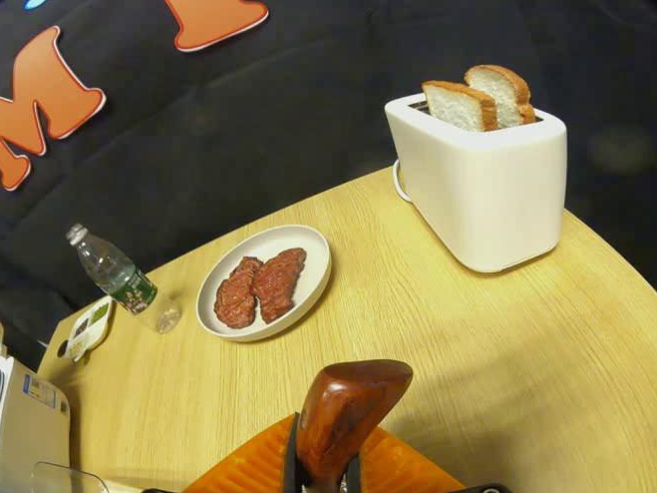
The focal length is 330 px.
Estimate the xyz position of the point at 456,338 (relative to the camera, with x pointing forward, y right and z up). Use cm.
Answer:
(26.2, 11.7, -9.2)

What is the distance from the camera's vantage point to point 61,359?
520mm

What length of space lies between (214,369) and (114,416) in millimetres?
208

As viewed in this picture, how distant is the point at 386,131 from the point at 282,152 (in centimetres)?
20.3

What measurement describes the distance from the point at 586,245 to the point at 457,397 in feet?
0.797

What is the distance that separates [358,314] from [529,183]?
226 mm

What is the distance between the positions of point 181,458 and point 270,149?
1.854 feet

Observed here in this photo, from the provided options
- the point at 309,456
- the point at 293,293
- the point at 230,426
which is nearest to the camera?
the point at 309,456

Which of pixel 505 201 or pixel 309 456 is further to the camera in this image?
pixel 505 201

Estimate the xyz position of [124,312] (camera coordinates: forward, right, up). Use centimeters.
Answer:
(54.9, -42.3, -14.6)

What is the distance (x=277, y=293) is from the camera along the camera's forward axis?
0.379 m

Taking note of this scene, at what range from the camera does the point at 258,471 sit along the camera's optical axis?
8.1 cm

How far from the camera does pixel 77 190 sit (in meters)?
0.515

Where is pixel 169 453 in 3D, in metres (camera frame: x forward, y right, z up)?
(0.253, -0.179, -0.259)

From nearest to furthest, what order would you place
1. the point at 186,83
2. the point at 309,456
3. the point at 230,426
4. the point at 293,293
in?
the point at 309,456
the point at 230,426
the point at 293,293
the point at 186,83

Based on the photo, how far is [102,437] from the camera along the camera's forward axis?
295mm

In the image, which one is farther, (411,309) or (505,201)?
(411,309)

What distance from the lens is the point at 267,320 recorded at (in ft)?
1.141

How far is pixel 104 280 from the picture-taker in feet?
1.194

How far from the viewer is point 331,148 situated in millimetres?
585

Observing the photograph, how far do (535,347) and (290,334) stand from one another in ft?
0.839

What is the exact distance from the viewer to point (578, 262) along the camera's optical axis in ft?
0.861

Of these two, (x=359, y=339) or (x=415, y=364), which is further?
(x=359, y=339)
